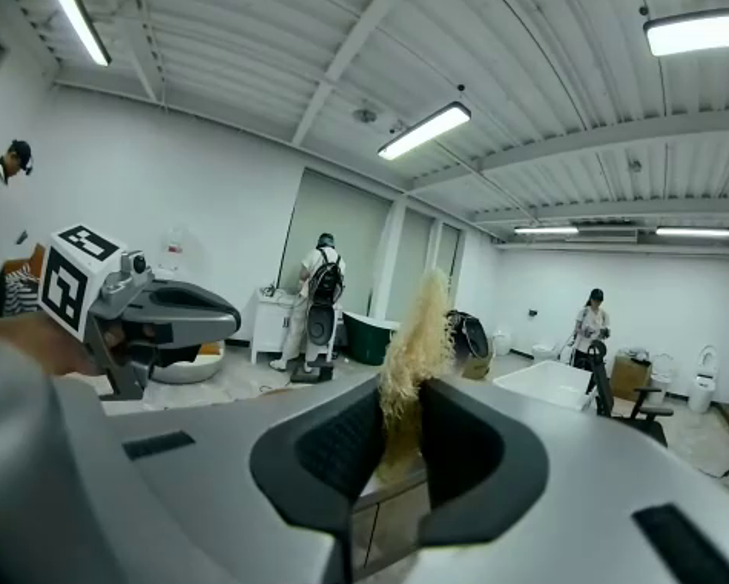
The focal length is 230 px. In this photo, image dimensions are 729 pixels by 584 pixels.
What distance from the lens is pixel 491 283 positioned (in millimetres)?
5030

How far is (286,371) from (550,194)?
4272 millimetres

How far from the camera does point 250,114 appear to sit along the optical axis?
2310 millimetres

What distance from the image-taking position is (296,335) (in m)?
2.688

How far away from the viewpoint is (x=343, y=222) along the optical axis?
137.82 inches

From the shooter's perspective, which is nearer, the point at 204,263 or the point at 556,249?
the point at 204,263

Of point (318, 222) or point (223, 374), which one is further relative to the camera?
point (318, 222)

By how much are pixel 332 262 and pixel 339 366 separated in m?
1.438

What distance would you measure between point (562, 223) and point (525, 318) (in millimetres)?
2239

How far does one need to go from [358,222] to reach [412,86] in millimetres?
2270

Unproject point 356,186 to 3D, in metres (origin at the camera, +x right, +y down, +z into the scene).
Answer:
(-0.160, -1.638, 3.421)

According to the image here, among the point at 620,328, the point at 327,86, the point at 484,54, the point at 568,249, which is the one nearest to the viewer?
the point at 484,54

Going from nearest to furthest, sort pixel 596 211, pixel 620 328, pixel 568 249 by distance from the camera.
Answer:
pixel 596 211 → pixel 620 328 → pixel 568 249

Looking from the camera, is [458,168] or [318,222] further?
[318,222]

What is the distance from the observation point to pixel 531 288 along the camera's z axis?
4.206 m

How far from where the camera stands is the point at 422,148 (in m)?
2.436

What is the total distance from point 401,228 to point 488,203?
65.25 inches

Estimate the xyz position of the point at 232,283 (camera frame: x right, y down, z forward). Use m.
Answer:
(-1.697, -0.075, 2.880)

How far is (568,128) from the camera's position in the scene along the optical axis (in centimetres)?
123.6

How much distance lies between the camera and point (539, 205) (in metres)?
2.920

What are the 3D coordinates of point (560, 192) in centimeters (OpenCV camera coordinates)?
(274.5, -135.5, 233.5)

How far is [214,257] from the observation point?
2719mm

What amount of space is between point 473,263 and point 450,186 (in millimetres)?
2075
